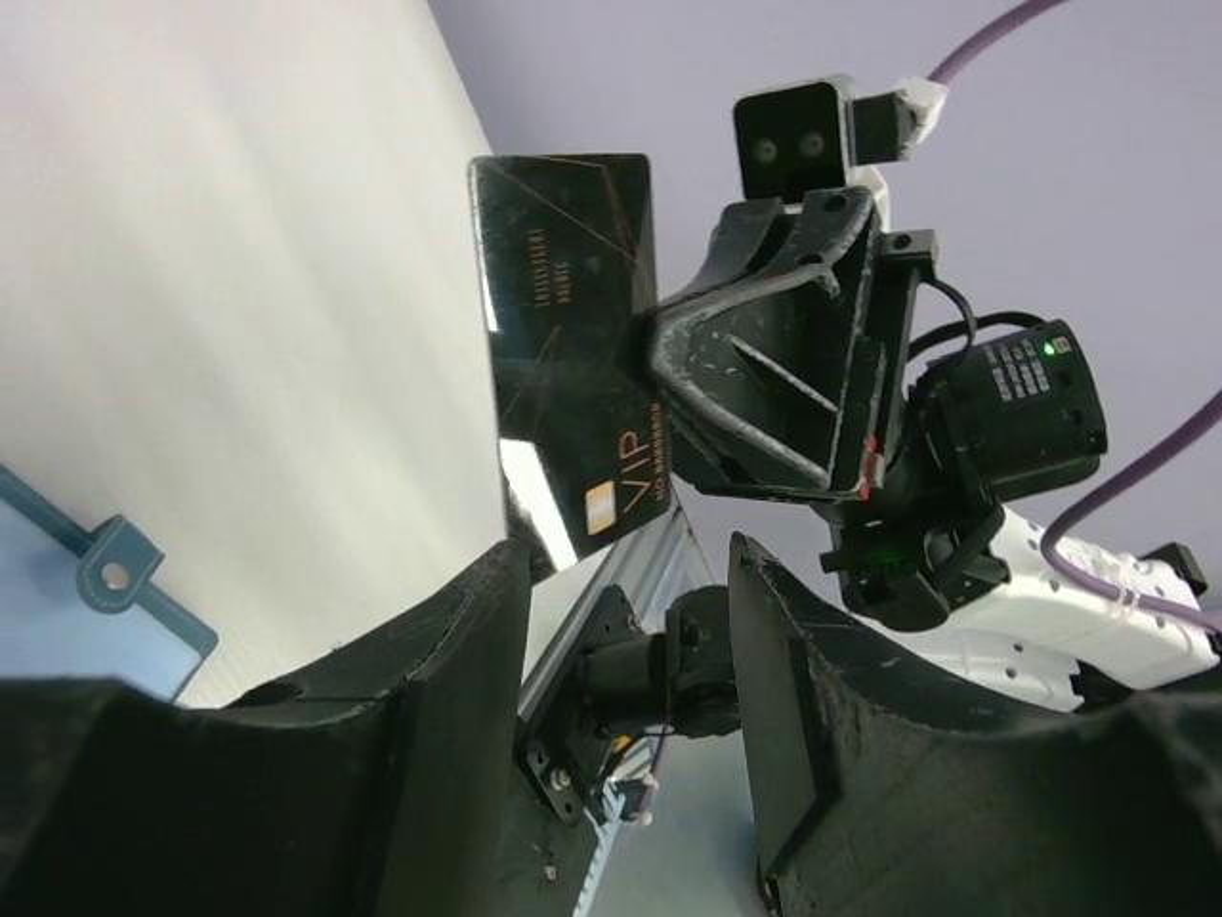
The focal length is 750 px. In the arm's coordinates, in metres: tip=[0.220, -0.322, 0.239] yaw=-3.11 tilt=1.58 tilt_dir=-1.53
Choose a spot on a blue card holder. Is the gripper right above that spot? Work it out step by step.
Blue card holder: pixel (83, 606)
Going straight down, the gripper lands at: (572, 572)
Error right in the image: about -0.011 m
Error up in the image: about 0.041 m (as if seen from straight overhead; perspective puts the point's pixel below the landing spot)
Image right, in the arm's axes = (cos(yaw), sin(yaw)) = (cos(-3.11), sin(-3.11)) = (-1.000, -0.032)
Image up, in the arm's axes = (-sin(yaw), cos(yaw)) = (0.032, -1.000)
Move = error right * image right + error up * image up = -0.011 * (-1.000, -0.032) + 0.041 * (0.032, -1.000) = (0.012, -0.041) m
Goal = tip + move = (0.220, -0.322) + (0.012, -0.041) = (0.232, -0.363) m
Distance to move = sqrt(0.012^2 + (-0.041)^2) = 0.043 m
Lined up (within 0.02 m)? 0.043 >= 0.02, so no
